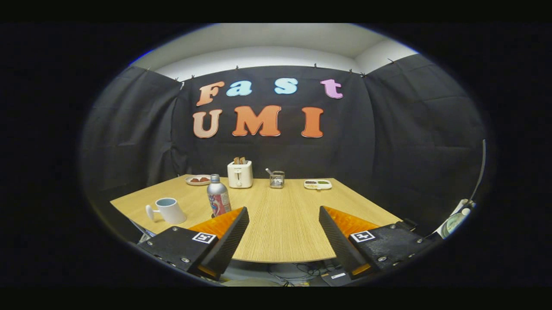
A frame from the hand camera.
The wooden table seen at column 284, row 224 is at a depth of 414 mm.
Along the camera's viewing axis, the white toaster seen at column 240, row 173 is 738 mm out.
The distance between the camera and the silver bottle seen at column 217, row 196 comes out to 345 mm.
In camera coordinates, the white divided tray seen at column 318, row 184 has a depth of 810 mm.
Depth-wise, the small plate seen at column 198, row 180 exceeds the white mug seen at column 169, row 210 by 520 mm.
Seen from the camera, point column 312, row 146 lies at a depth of 964 mm.
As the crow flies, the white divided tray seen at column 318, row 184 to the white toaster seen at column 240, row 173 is 456 mm.
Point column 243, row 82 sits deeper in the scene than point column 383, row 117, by 138 mm.
